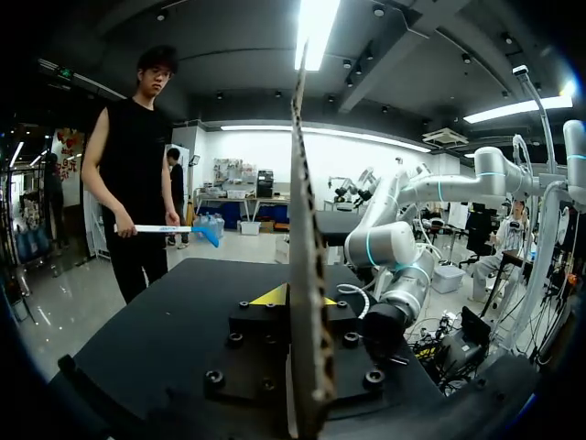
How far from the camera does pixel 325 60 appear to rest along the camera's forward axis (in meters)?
2.596

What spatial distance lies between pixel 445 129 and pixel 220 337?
5244mm

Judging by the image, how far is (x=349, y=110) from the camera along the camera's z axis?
161.93 inches

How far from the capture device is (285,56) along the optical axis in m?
2.516

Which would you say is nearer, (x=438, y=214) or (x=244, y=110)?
(x=438, y=214)

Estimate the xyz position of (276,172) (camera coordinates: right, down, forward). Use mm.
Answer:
(-461, -1049, 4680)

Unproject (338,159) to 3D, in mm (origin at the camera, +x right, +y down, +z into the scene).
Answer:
(1131, -1438, 4796)

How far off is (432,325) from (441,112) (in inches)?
194.17

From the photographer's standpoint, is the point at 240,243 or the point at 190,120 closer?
the point at 240,243

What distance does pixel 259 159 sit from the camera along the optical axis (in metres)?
4.646

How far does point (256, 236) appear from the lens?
155.56 inches

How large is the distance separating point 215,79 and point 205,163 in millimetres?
2208

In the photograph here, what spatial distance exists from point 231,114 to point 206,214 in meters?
2.552

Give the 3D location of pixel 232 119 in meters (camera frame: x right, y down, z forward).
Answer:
(-1.558, -2.382, 4.221)

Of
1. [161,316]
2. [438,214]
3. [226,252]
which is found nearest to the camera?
[161,316]

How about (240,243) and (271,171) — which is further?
(271,171)

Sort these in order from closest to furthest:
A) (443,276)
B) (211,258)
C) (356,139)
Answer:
(443,276) → (211,258) → (356,139)

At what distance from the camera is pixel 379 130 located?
14.492ft

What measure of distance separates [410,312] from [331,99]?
194.42 inches

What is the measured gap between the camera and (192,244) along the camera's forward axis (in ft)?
10.167

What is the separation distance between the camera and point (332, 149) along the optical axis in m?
4.772

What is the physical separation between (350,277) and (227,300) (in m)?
0.417

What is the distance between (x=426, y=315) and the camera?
1335 mm
